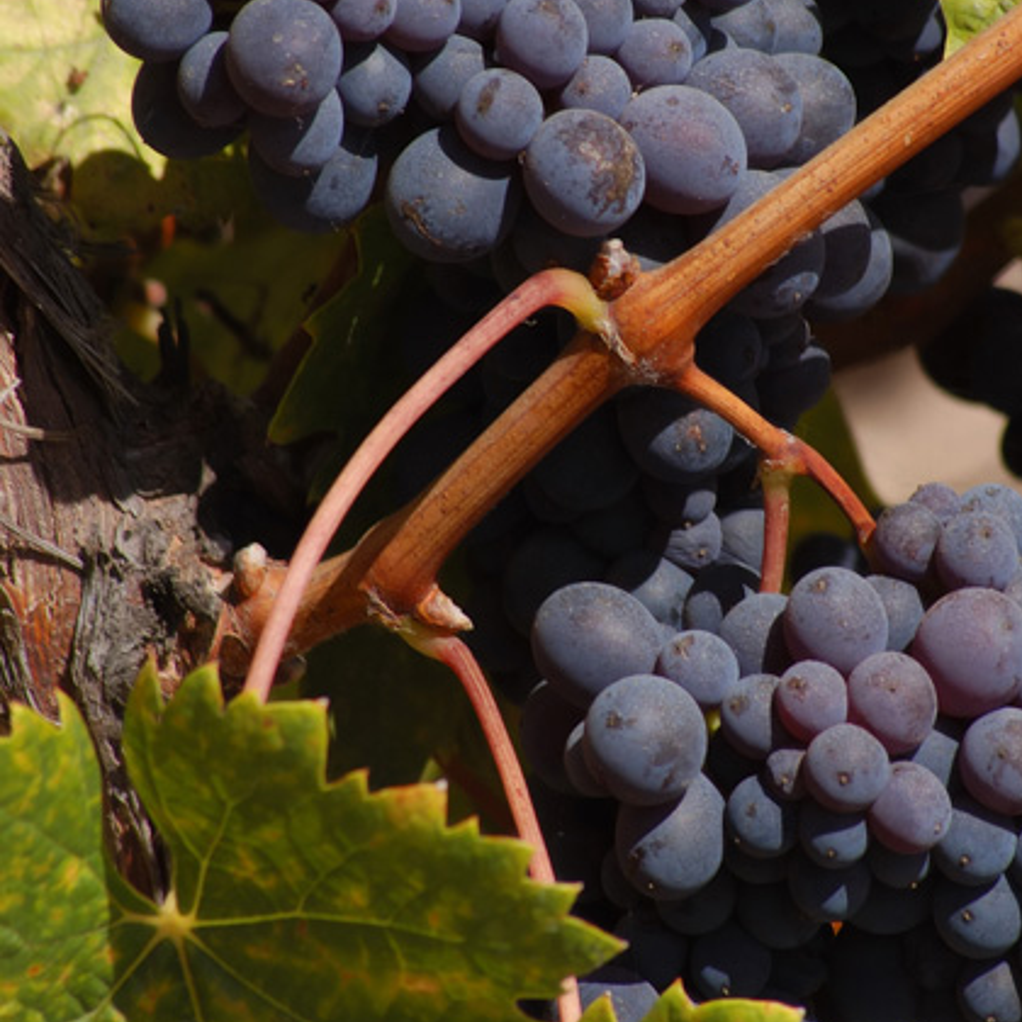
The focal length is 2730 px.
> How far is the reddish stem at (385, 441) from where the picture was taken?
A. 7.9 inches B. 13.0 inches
B.
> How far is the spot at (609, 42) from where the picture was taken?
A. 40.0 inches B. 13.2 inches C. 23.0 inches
B.
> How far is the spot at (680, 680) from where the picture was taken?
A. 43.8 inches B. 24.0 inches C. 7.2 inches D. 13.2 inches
D.
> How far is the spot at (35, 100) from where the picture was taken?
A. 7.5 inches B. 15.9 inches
B.
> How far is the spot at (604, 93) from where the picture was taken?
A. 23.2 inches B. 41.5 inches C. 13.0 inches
C.
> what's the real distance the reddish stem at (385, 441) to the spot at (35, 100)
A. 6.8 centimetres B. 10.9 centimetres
B.
